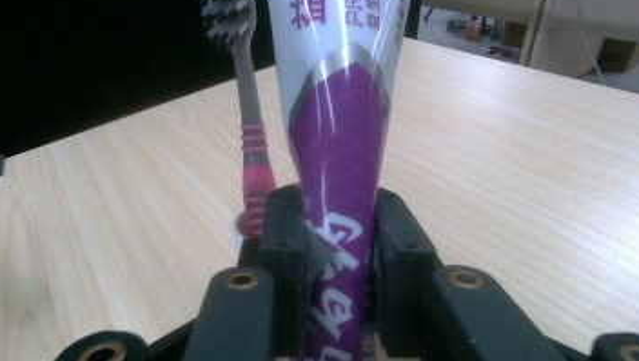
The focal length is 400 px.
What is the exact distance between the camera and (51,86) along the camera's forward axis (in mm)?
440

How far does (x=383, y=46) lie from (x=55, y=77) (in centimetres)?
48.8

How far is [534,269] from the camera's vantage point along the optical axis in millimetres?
236

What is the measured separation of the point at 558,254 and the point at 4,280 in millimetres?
354

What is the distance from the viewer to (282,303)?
0.07 metres

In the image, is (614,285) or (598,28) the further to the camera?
(598,28)

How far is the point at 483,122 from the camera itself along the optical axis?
1.222 feet

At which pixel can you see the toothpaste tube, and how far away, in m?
(336,155), 0.080 m

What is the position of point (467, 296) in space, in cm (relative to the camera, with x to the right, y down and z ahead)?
(2.4, 1.9, 6.6)

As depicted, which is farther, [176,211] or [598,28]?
[598,28]

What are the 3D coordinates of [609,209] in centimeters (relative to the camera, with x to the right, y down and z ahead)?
(19.1, 1.9, 27.2)

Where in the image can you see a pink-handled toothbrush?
(249, 109)

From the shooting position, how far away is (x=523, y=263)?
23.9 centimetres

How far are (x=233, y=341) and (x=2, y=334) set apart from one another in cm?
24.6

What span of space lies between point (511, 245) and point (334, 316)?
0.686 feet

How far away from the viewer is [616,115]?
0.37 metres

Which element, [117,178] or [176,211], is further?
[117,178]

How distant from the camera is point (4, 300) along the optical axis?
0.23 m

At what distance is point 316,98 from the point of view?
0.266ft
